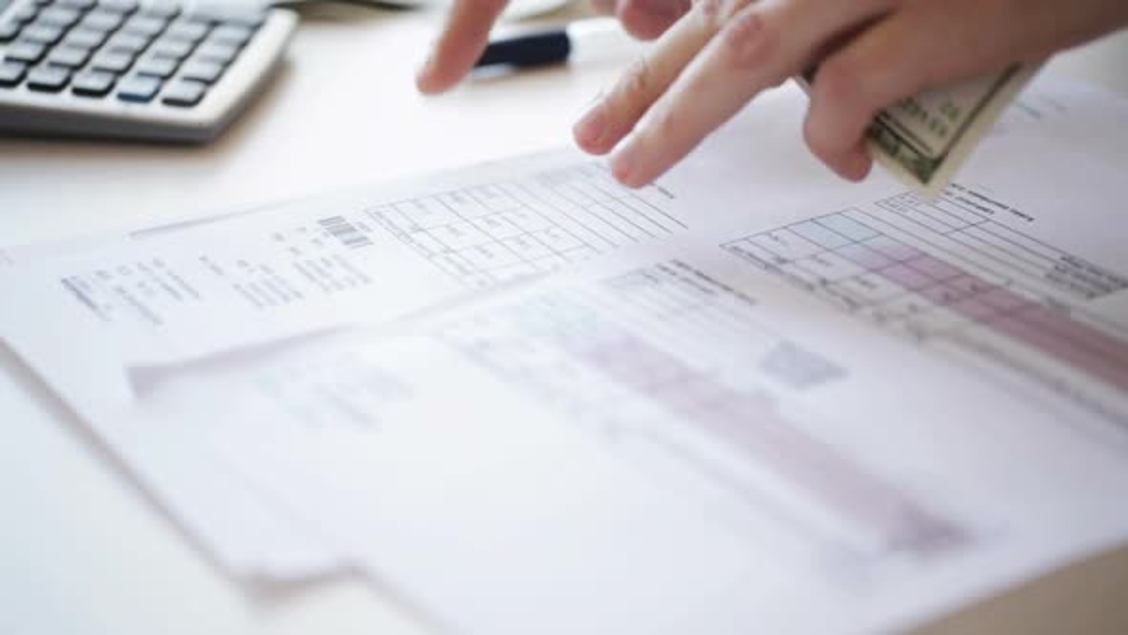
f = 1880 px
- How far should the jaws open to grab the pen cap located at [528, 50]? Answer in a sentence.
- The real width of the pen cap located at [528, 50] is roughly 0.5 inches.
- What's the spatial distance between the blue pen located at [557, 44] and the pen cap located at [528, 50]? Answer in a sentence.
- A straight line from the blue pen located at [557, 44] to the pen cap located at [528, 50] would be 0.6 inches long.
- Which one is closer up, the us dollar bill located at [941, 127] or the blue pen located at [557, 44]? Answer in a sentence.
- Of the us dollar bill located at [941, 127] and the blue pen located at [557, 44], the shallower in depth is the us dollar bill.
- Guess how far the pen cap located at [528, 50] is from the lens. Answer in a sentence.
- The camera sees the pen cap located at [528, 50] at a depth of 33.4 inches.
